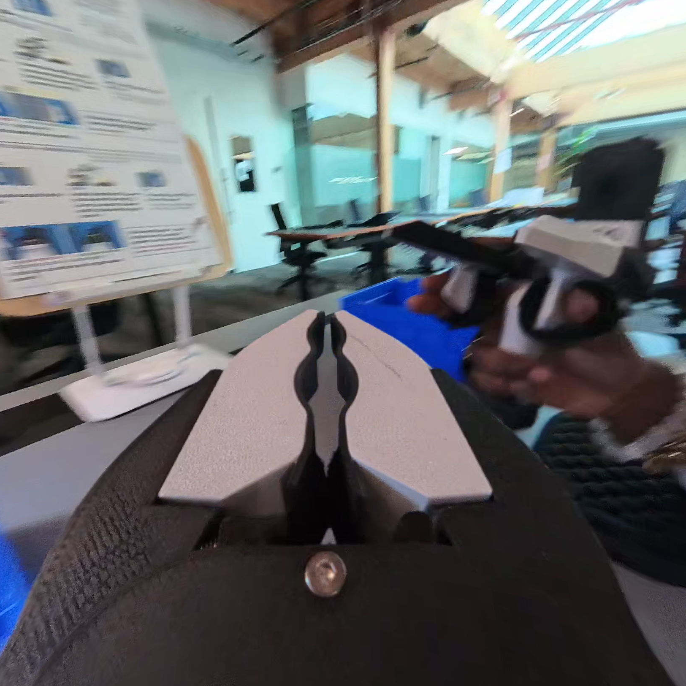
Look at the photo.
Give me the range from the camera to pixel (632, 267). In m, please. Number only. 0.158
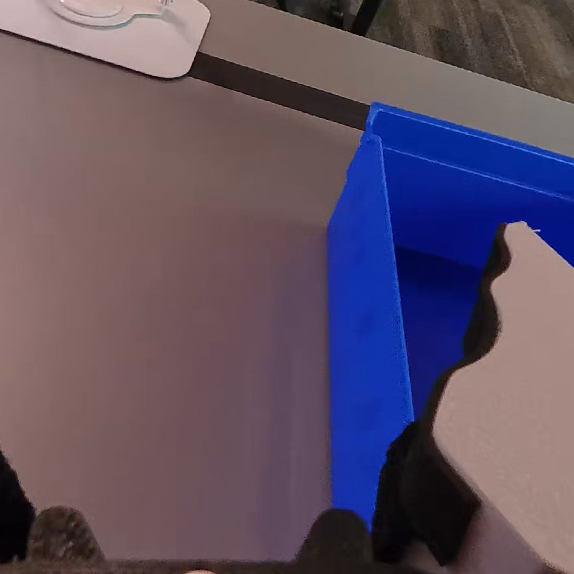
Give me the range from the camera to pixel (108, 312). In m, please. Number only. 0.307
